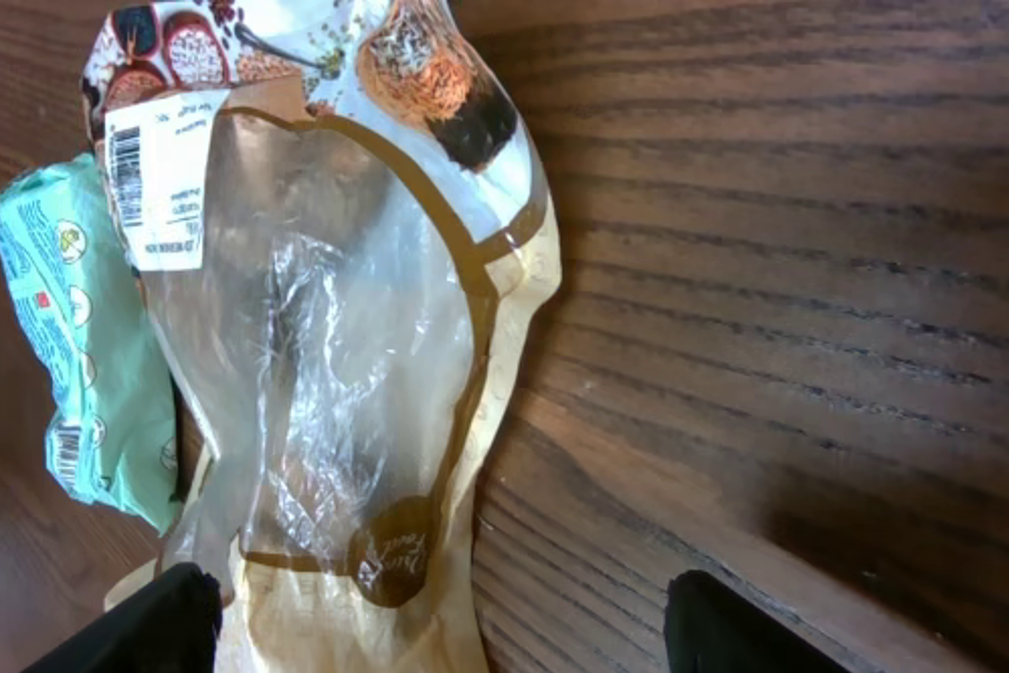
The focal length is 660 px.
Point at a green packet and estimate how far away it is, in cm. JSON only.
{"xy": [79, 306], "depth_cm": 19.5}
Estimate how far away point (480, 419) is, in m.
0.13
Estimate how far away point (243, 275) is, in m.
0.13
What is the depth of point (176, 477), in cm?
22.0
